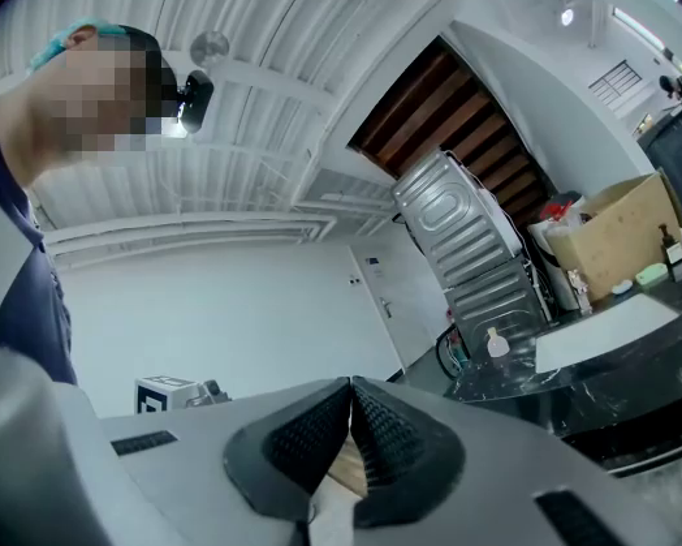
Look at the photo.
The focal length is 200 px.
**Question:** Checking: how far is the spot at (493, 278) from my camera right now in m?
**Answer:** 0.9 meters.

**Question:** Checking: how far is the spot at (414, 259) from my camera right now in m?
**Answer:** 3.9 meters.

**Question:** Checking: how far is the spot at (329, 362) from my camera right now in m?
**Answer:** 2.1 meters.

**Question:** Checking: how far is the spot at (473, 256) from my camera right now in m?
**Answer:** 1.0 meters.

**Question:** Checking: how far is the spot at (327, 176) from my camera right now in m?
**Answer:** 2.2 meters.

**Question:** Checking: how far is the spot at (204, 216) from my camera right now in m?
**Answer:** 1.6 meters.

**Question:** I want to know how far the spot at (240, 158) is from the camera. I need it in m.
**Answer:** 1.6 meters.

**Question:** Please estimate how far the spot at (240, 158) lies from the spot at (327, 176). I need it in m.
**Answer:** 1.0 meters.

